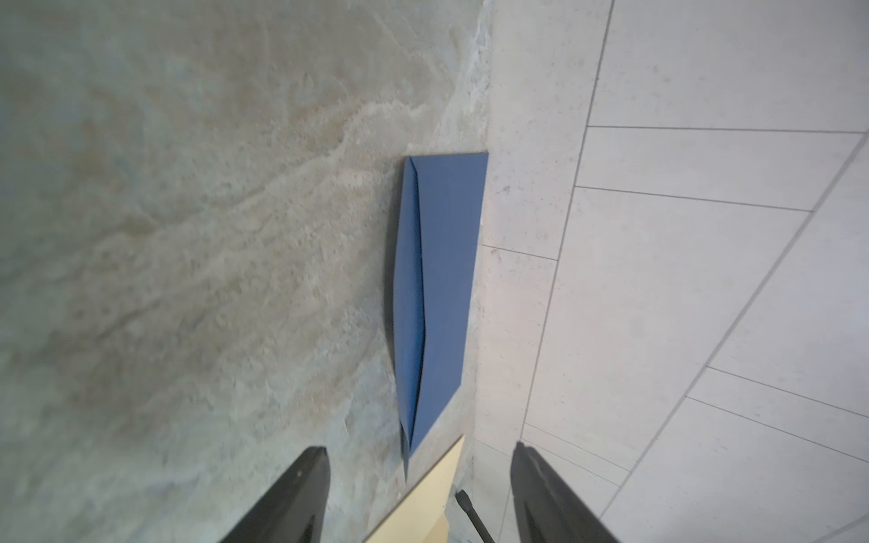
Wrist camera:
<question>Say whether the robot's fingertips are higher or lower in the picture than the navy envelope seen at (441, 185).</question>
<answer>lower</answer>
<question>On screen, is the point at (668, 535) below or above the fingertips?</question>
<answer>below</answer>
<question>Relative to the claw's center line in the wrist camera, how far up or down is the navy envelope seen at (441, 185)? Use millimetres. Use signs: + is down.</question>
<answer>-55</answer>
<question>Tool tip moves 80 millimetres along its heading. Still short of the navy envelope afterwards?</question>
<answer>yes</answer>
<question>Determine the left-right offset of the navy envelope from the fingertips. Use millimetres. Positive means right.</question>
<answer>+12</answer>
